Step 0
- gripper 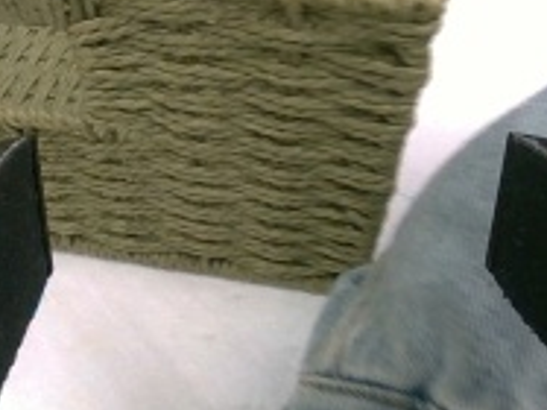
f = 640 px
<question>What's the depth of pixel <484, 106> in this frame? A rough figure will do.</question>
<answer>30 cm</answer>
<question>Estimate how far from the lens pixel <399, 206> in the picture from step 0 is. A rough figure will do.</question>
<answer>26 cm</answer>
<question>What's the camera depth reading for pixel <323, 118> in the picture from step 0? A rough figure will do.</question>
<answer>17 cm</answer>
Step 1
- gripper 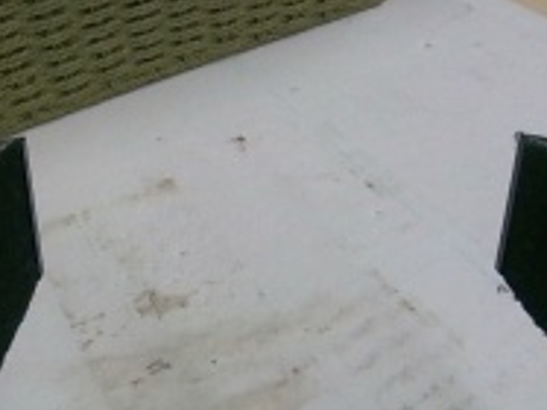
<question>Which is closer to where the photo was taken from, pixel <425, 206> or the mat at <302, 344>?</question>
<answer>the mat at <302, 344></answer>
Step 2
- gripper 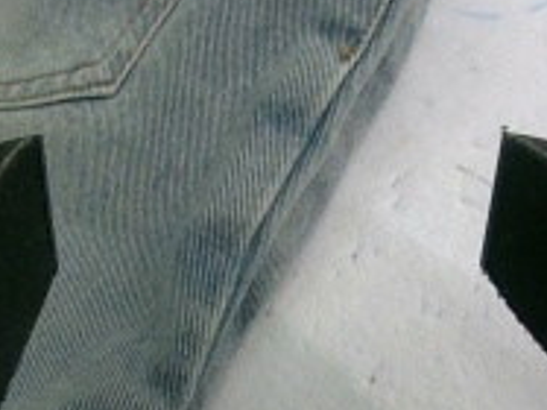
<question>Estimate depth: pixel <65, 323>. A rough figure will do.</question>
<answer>15 cm</answer>
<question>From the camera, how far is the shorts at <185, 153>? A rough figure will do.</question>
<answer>16 cm</answer>
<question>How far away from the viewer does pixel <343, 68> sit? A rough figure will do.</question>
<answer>16 cm</answer>
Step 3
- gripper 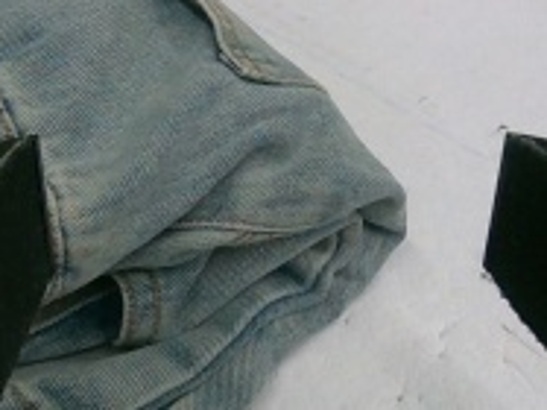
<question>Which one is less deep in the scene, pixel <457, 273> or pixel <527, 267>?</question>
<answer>pixel <527, 267></answer>
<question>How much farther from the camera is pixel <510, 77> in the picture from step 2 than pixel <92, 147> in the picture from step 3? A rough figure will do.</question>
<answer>6 cm</answer>
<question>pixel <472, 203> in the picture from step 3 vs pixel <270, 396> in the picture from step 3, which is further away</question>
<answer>pixel <472, 203> in the picture from step 3</answer>
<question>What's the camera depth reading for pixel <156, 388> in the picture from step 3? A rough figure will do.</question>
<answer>16 cm</answer>
